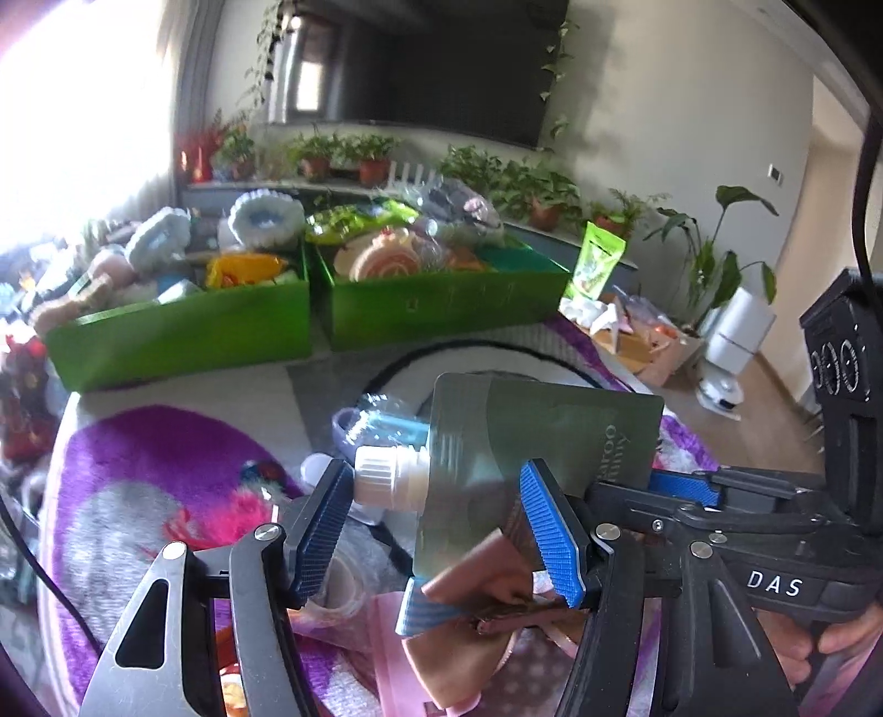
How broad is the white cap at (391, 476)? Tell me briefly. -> The white cap at (391, 476) is approximately 0.027 m in width.
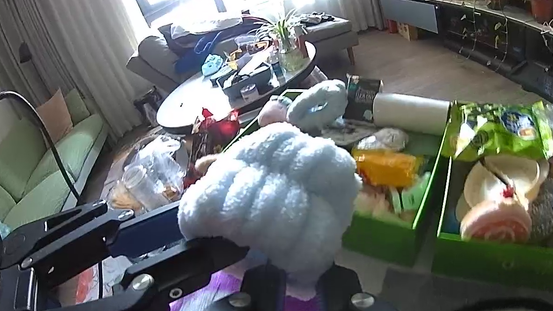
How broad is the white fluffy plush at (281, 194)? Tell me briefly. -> The white fluffy plush at (281, 194) is approximately 0.056 m in width.
